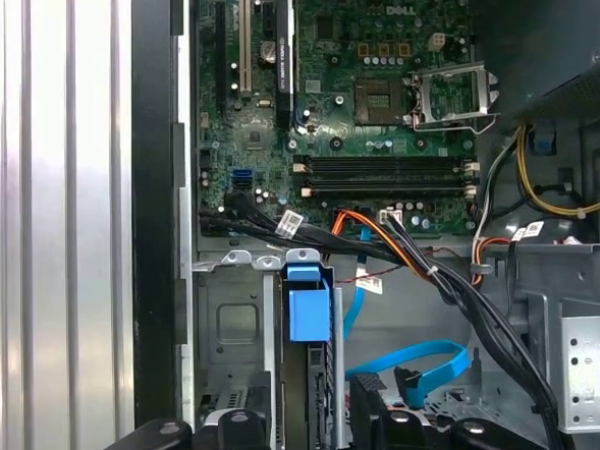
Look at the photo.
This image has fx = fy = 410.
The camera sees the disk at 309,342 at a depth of two hundred twelve millimetres.
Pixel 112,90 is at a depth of three hundred sixty-five millimetres.
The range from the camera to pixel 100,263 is three hundred fifty-five millimetres.
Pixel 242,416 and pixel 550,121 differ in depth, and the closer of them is pixel 242,416.
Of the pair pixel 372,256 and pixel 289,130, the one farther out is pixel 289,130.
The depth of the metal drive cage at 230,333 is three hundred fifty-seven millimetres.
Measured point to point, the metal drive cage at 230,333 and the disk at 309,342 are one hundred sixty-three millimetres apart.
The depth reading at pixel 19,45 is three hundred sixty-one millimetres.
